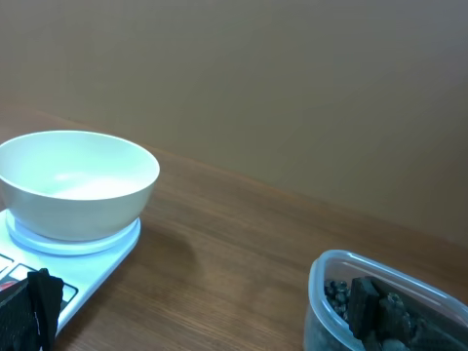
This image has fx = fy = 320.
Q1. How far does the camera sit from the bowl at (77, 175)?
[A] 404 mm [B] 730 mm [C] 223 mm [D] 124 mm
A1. [A] 404 mm

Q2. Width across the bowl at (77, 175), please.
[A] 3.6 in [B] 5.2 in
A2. [B] 5.2 in

